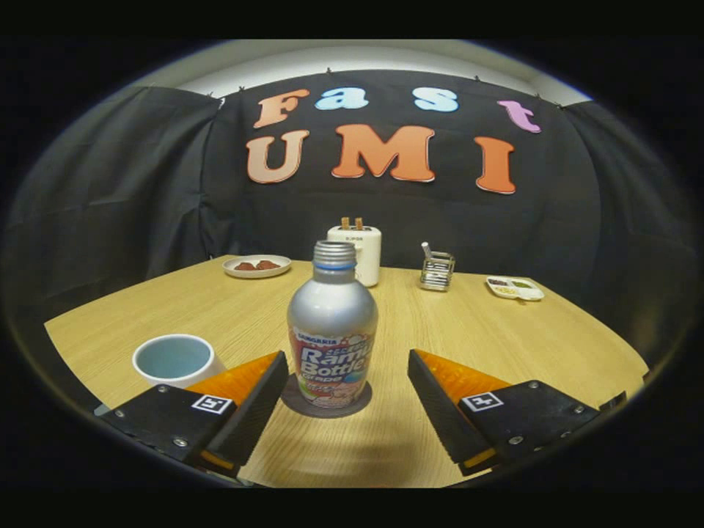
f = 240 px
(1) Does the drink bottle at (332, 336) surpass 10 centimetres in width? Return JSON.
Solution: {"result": false}
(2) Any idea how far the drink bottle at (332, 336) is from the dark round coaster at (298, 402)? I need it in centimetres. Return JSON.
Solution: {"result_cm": 12.2}
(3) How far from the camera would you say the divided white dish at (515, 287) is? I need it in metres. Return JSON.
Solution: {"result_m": 0.495}
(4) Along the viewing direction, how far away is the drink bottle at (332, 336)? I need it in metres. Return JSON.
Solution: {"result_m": 0.152}
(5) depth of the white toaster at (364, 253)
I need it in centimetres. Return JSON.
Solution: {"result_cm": 56.0}
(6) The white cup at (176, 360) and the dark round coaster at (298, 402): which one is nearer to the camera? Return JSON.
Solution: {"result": "white cup"}
